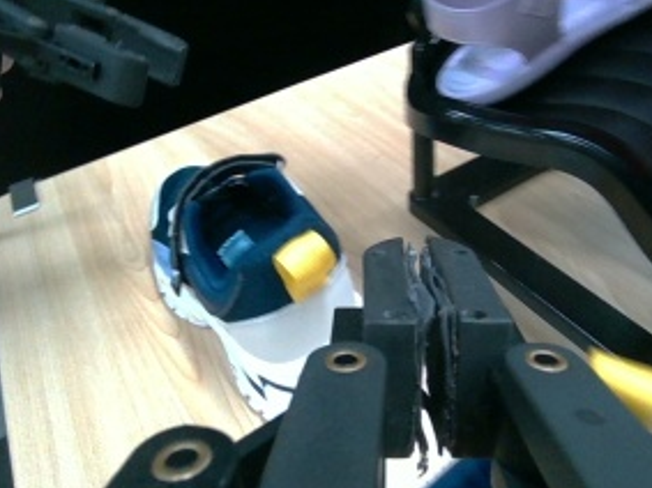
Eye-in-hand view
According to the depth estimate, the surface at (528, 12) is twenty-two centimetres from the camera.
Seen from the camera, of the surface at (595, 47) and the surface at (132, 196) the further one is the surface at (132, 196).
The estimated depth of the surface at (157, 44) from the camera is twenty-eight centimetres.
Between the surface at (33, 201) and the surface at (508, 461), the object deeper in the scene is the surface at (33, 201).
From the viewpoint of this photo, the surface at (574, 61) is twenty-five centimetres away.
